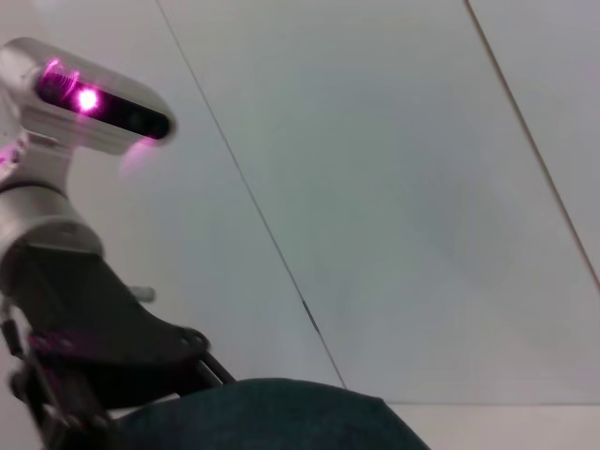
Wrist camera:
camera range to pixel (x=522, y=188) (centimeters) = 44.3
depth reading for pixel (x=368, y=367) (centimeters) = 66.8
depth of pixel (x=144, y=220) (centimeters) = 97.9
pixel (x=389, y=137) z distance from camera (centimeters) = 53.1
